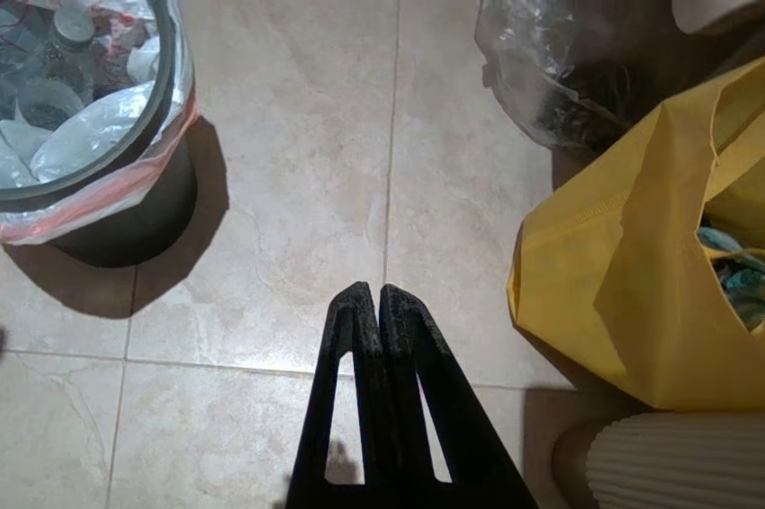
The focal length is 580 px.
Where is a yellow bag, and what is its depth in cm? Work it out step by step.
Pixel: (755, 151)
Opposite edges: (706, 83), (706, 408)
Apparent size = 408 − 83 = 325 px
Physical size ≈ 26.2 cm
Depth = focal length × physical size ÷ apparent size = 580 × 26.2 ÷ 325 = 46.8 cm
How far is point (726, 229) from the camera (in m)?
0.555
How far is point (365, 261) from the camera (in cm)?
71.9
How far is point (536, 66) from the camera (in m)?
0.666
